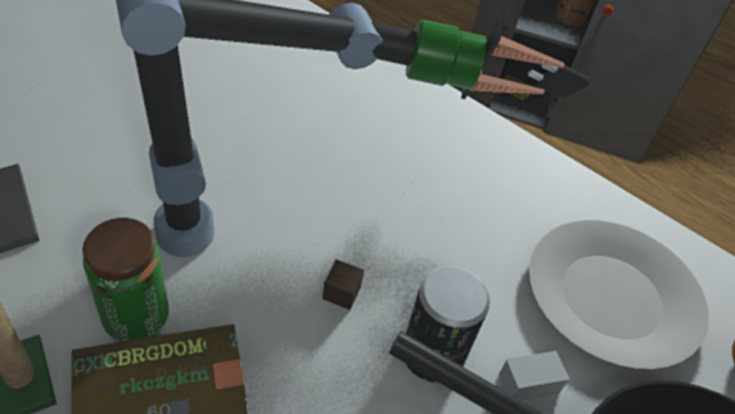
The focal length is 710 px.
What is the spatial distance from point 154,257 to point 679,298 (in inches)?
22.90

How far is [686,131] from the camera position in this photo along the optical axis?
2367 mm

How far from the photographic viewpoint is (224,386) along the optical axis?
69.9 cm

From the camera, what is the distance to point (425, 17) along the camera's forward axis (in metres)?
2.624

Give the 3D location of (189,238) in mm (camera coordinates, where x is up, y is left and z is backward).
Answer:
(-36, 202, -793)

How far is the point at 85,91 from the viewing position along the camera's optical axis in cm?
97.0

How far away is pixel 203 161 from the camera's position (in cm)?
91.3

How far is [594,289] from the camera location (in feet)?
2.796

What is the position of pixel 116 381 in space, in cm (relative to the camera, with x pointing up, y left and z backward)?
(-17.0, 24.6, -68.7)

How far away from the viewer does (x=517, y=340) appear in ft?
2.634

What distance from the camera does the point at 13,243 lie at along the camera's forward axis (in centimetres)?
78.6

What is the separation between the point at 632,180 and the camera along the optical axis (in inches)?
86.73

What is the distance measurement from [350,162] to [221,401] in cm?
37.1

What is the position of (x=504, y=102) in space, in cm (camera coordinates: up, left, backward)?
(34.2, -43.9, -234.8)
